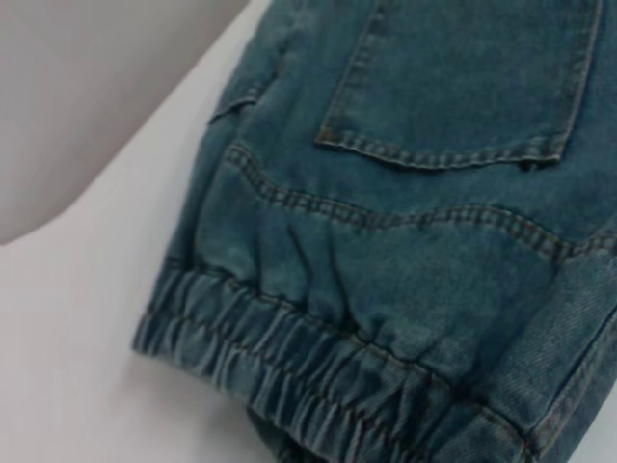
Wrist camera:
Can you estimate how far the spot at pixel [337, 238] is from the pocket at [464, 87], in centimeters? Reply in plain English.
Taking depth into account, the pocket at [464, 87] and the spot at pixel [337, 238] are 10.2 cm apart.
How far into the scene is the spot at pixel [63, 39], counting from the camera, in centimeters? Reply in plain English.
The spot at pixel [63, 39] lies at roughly 29.0 cm from the camera.
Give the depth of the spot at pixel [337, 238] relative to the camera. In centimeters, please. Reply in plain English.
The spot at pixel [337, 238] lies at roughly 25.7 cm from the camera.
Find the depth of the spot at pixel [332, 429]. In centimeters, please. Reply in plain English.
The estimated depth of the spot at pixel [332, 429] from the camera is 21.9 cm.
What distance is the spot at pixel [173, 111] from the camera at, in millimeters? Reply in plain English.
Looking through the camera, the spot at pixel [173, 111] is about 342 mm away.
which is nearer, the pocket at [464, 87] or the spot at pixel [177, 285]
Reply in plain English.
Comparing the pocket at [464, 87] and the spot at pixel [177, 285], the smaller distance from the camera belongs to the spot at pixel [177, 285].
